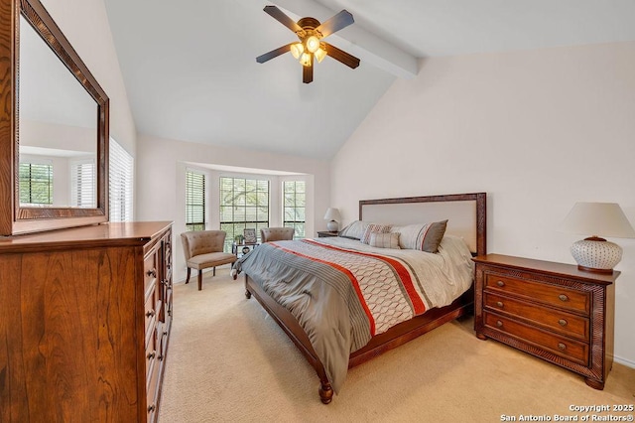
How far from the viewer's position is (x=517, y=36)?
2340mm

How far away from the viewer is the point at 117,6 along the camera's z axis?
88.7 inches

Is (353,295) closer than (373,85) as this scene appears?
Yes

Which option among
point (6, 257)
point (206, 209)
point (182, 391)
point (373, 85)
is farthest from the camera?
point (206, 209)

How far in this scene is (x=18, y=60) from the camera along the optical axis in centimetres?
102

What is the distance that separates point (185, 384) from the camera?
180 cm

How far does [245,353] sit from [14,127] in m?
2.05

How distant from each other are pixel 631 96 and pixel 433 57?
2021mm

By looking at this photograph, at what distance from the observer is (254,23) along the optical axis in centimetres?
266

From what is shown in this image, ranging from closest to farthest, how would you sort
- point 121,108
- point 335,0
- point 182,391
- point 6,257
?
point 6,257 < point 182,391 < point 335,0 < point 121,108

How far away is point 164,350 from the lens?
1833 mm

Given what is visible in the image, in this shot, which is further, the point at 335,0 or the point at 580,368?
the point at 335,0

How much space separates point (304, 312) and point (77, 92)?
2.05 meters

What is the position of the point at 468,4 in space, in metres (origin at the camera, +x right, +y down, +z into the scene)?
(1.19, -1.63, 1.97)

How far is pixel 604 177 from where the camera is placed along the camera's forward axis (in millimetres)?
2123

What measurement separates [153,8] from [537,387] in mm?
4408

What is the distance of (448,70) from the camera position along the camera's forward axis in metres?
3.24

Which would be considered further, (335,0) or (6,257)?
(335,0)

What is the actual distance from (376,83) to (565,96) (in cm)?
232

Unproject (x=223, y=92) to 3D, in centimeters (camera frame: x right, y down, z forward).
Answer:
(-126, -159, 337)

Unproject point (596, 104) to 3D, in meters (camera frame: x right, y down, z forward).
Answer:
(2.42, -0.92, 2.17)

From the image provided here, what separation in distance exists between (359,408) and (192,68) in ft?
12.0

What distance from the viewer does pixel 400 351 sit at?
2.23 meters
